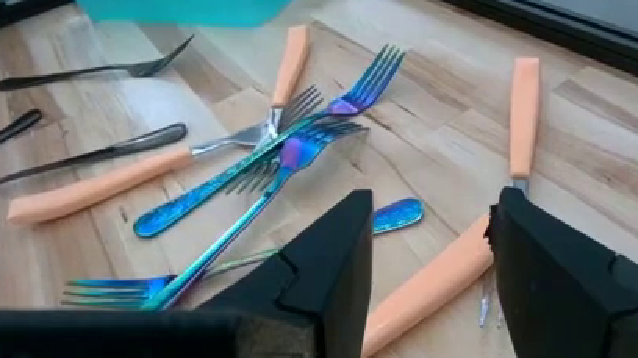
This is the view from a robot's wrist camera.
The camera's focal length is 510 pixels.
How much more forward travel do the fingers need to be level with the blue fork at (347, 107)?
23.7 centimeters
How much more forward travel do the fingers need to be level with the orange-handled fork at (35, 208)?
16.9 centimeters
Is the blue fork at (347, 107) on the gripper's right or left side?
left
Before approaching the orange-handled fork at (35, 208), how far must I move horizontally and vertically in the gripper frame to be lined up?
left 21.9 centimeters / down 9.5 centimeters
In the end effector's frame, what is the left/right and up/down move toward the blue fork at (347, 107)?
left 3.4 centimeters / down 5.3 centimeters
